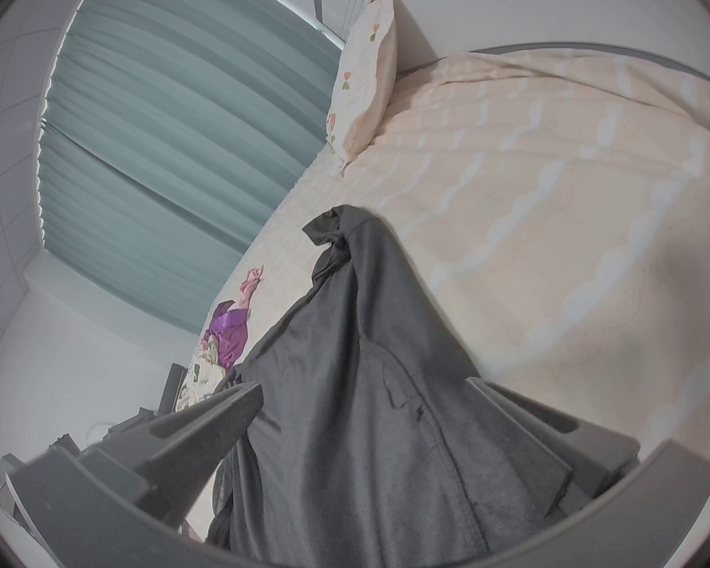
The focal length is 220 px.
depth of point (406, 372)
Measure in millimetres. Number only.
148

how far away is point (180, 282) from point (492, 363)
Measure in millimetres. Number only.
2560

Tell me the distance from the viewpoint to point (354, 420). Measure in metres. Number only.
0.159

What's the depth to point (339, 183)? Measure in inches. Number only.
18.3

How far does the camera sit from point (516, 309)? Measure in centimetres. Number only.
11.1

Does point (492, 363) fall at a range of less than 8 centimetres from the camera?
No.

